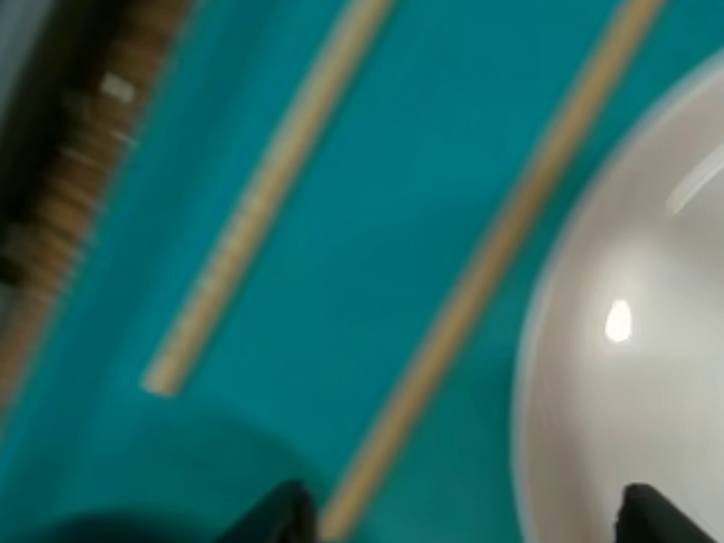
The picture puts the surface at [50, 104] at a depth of 21.6 centimetres.
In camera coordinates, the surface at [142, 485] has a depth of 21.8 centimetres.
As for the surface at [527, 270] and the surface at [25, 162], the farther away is the surface at [25, 162].
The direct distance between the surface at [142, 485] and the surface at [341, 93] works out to 12.4 centimetres.
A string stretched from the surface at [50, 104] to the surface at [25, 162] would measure 1.8 centimetres.
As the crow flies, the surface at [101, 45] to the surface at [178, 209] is 5.5 centimetres.
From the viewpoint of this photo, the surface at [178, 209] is 21.3 centimetres away.
